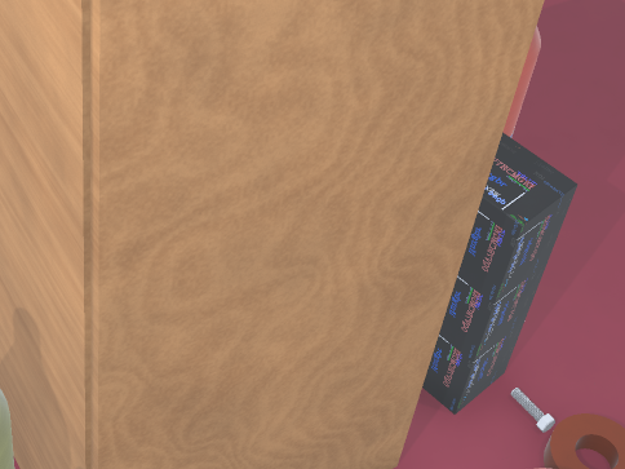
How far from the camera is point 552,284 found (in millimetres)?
1069

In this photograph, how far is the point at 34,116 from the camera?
1.893ft

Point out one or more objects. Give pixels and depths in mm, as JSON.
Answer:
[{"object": "bolt", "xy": [533, 411], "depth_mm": 967}]

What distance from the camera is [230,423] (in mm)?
746

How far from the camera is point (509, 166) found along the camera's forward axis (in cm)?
84.8

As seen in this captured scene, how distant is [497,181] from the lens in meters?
0.836

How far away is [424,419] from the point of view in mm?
959

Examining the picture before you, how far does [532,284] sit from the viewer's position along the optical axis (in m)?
0.908
